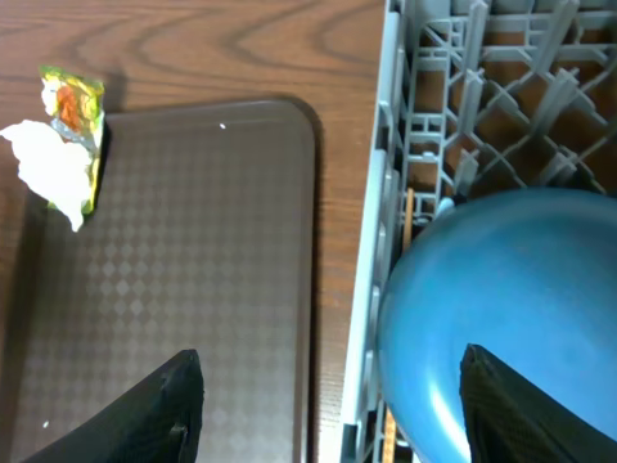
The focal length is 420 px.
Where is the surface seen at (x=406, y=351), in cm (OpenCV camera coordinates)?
(5.5, 6.6, 22.8)

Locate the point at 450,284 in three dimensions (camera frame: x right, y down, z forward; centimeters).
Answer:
(7.8, 2.9, 22.4)

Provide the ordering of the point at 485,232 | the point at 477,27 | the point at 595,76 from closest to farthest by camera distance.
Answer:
the point at 485,232
the point at 477,27
the point at 595,76

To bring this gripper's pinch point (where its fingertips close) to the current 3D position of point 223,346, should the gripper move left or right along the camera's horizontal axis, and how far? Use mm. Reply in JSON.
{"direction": "left", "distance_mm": 77}

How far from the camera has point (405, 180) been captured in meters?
0.329

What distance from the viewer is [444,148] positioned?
328 mm

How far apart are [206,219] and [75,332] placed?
0.545 ft

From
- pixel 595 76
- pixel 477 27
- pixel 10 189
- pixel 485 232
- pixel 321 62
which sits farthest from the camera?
pixel 10 189

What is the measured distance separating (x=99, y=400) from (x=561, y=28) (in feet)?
1.547

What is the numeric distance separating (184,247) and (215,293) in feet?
0.176

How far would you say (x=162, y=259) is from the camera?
15.42 inches

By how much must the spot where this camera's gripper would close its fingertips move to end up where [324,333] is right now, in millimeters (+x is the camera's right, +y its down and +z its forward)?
(9, 49, 244)

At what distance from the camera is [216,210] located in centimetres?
38.6

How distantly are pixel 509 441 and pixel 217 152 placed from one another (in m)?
0.368

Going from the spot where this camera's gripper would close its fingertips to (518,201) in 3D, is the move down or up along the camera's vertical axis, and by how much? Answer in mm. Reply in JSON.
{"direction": "up", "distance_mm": 52}

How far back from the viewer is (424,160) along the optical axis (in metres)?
0.329

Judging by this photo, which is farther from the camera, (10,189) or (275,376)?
(10,189)

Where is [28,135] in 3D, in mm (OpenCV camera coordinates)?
(-262, -90, 401)

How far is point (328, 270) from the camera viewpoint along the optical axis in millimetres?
348

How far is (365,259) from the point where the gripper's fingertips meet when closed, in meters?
0.153

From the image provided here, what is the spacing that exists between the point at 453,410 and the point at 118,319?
0.308m

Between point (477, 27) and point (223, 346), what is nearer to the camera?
point (477, 27)

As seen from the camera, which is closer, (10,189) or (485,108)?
(485,108)

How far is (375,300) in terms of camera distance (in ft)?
0.848

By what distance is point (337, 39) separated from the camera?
0.385 m

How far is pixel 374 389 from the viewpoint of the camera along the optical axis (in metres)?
0.265

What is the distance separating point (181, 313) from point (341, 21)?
305 mm
